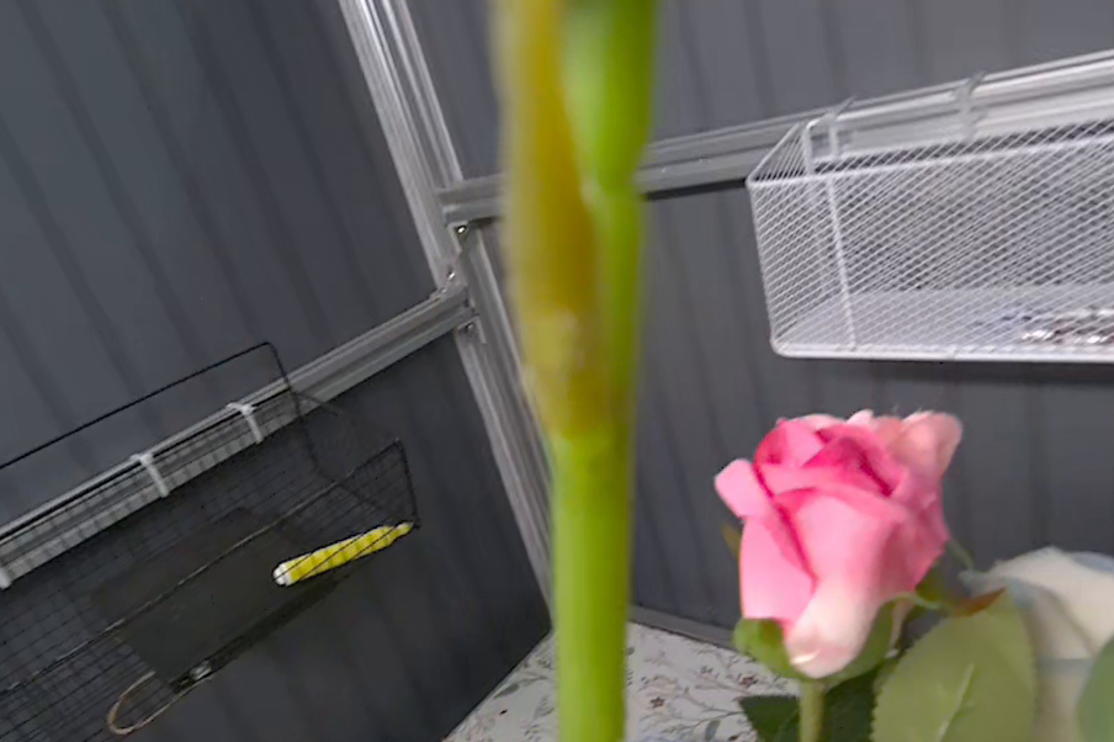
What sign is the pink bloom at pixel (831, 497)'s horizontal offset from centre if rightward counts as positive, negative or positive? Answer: positive
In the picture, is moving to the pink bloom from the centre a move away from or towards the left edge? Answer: away from
